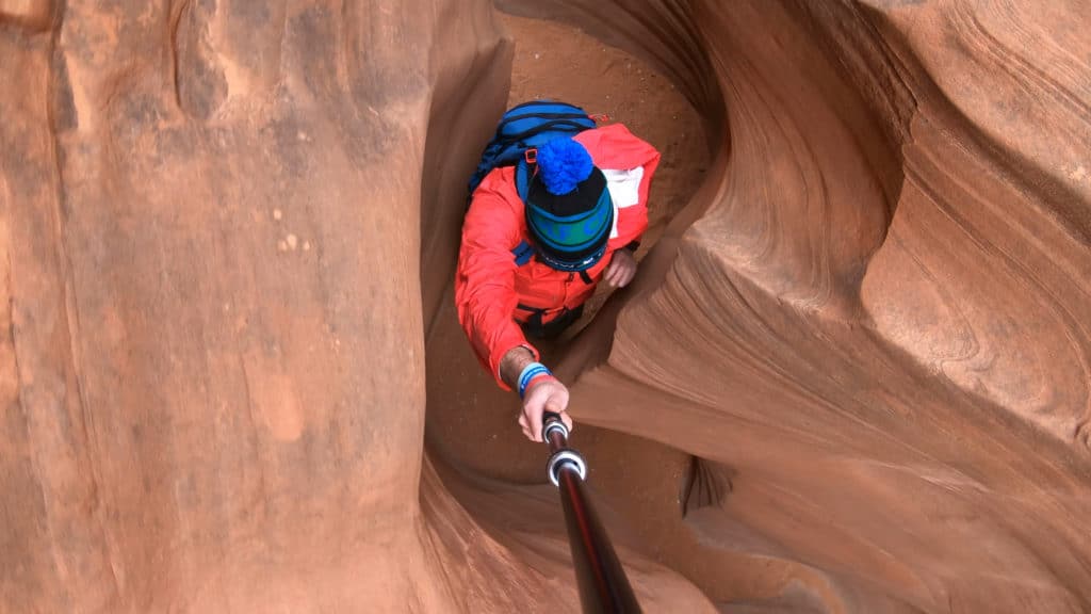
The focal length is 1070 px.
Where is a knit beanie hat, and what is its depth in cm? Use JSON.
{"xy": [569, 207], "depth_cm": 245.2}
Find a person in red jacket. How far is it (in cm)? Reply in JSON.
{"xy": [549, 253], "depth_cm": 258.6}
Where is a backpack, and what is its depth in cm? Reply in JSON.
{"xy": [528, 134], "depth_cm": 267.6}
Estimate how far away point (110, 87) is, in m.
1.958
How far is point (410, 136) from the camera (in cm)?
218.7
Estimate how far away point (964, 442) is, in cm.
245.8
